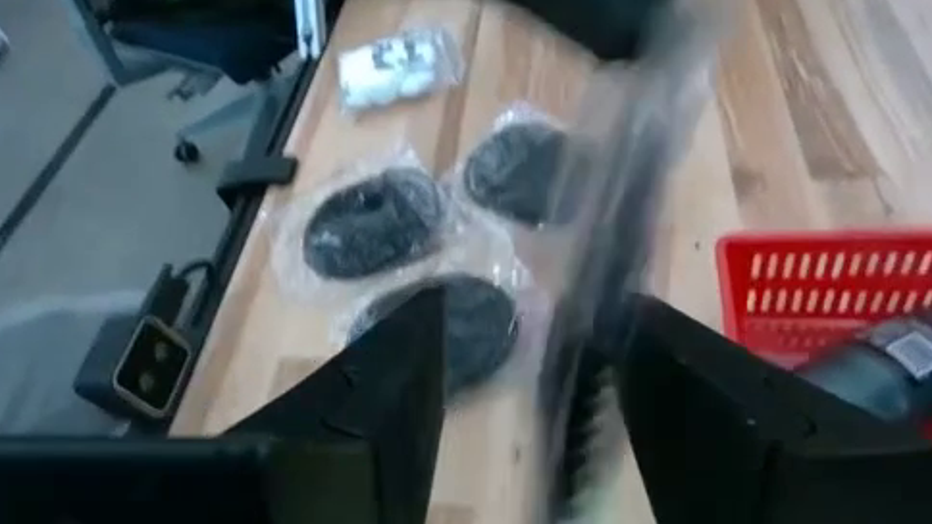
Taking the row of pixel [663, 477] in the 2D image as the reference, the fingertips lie above it.
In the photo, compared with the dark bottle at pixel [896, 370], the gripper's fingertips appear higher.
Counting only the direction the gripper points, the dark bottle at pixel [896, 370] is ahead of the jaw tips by 12 centimetres.
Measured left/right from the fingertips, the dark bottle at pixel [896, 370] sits 16 centimetres right.
